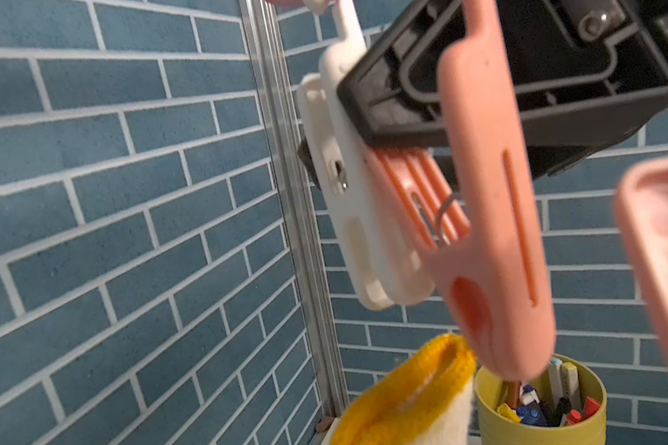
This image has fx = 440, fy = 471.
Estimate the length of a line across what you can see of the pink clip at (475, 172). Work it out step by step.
Physical size ≈ 2.9 cm
Opposite edges: (386, 190), (528, 162)
Size in pixels = sqrt((528 - 386)^2 + (190 - 162)^2) = 145 px
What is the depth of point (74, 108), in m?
0.342
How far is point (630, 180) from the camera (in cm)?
8.3
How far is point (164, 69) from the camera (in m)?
0.429
